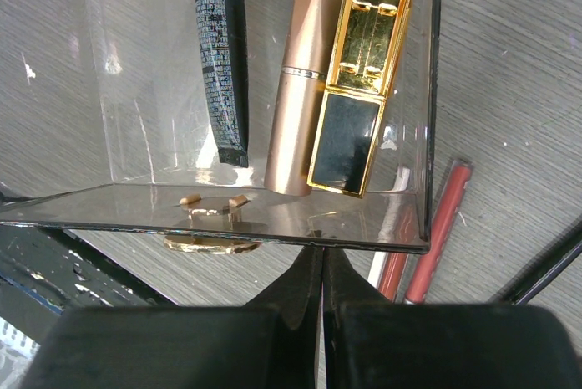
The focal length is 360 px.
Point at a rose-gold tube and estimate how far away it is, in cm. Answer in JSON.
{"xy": [314, 17], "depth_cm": 12.9}
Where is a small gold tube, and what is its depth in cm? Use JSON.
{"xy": [373, 19], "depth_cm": 12.3}
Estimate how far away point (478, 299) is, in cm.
23.3
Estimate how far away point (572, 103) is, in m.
0.20
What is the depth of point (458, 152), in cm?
21.8
